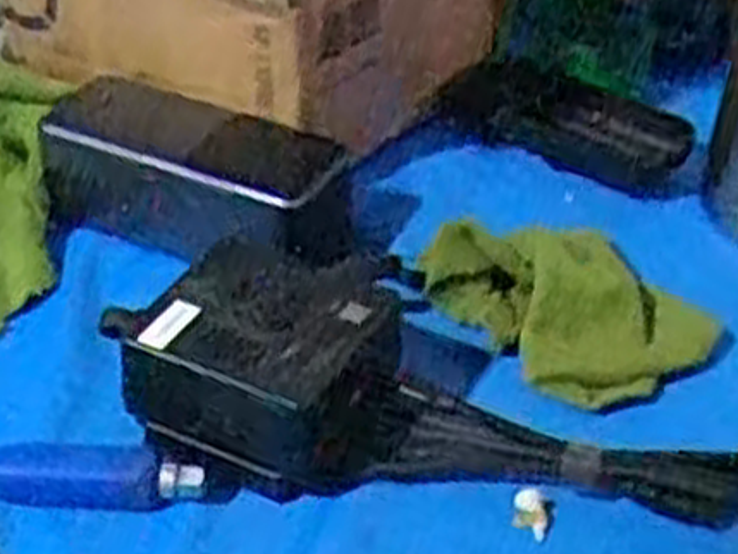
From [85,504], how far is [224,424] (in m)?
0.054

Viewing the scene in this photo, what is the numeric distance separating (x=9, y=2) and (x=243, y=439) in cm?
29.2

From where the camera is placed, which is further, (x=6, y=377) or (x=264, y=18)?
(x=264, y=18)

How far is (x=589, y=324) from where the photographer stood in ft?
1.734

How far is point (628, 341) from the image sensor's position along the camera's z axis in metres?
0.525

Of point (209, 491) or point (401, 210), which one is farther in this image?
point (401, 210)

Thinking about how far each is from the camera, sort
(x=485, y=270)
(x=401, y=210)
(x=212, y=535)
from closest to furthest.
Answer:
(x=212, y=535) → (x=485, y=270) → (x=401, y=210)

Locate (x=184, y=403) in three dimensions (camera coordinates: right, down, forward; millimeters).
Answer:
(-64, 44, 481)

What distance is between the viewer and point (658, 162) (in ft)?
2.183

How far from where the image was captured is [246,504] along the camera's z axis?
18.65 inches

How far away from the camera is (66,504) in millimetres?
465

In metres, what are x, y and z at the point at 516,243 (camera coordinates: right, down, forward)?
(0.059, -0.013, 0.551)

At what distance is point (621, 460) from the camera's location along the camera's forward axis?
47.2 centimetres

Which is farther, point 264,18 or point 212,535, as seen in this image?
point 264,18

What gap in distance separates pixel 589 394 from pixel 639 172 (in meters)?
0.190

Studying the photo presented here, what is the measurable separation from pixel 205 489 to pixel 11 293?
135 mm

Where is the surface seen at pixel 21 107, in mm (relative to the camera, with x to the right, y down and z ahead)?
(-160, -78, 638)

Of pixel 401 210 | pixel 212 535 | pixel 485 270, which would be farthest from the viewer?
pixel 401 210

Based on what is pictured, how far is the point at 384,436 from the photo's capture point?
479 millimetres

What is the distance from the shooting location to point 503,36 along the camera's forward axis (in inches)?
25.92

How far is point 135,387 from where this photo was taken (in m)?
0.489

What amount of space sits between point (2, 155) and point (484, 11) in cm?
23.0

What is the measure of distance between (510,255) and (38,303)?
18.7 centimetres
